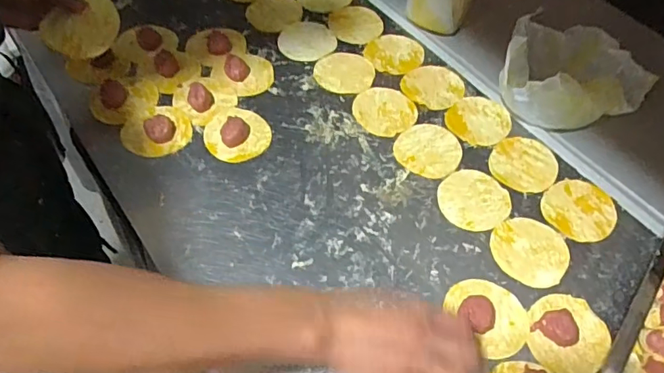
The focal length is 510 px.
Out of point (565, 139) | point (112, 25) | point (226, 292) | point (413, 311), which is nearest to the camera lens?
point (226, 292)

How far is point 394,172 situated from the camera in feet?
2.036

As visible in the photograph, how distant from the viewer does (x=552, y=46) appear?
717 millimetres

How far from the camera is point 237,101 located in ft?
2.216

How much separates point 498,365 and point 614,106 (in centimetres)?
37.6

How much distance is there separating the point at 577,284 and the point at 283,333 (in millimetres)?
352

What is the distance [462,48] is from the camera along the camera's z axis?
778 mm

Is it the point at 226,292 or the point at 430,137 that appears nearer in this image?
the point at 226,292

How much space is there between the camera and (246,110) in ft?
2.166

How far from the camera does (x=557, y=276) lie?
55.1cm

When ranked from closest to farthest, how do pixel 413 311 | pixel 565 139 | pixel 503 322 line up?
pixel 413 311 → pixel 503 322 → pixel 565 139

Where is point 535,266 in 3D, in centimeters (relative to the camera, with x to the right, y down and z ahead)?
(22.3, 8.8, 55.5)

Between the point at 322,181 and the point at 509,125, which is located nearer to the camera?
the point at 322,181

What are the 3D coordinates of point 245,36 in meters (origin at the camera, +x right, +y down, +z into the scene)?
(-0.127, -0.220, 0.745)

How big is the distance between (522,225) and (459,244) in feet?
0.259

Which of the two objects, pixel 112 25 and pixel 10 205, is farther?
pixel 112 25

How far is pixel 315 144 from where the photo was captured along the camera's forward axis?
640mm

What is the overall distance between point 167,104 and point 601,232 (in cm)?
55.5

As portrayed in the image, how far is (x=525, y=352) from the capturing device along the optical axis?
501 millimetres

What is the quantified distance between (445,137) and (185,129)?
331 mm

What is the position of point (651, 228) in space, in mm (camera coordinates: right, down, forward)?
(369, 48, 587)

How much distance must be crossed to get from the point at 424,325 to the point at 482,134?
346 mm

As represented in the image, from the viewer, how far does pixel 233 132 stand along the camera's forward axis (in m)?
0.627
